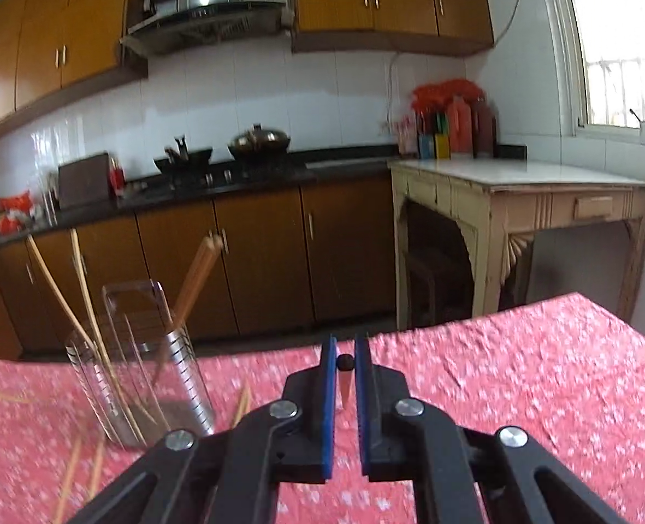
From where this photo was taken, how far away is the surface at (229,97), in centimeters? Approximately 173.7cm.
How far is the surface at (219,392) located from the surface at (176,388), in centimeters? Somewhere around 10.3cm.
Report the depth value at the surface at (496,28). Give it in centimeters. That's 139.5cm.
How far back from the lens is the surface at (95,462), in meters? Close to 0.260m.
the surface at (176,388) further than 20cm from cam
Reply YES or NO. YES
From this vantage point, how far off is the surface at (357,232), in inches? I'd estimate 59.4in.
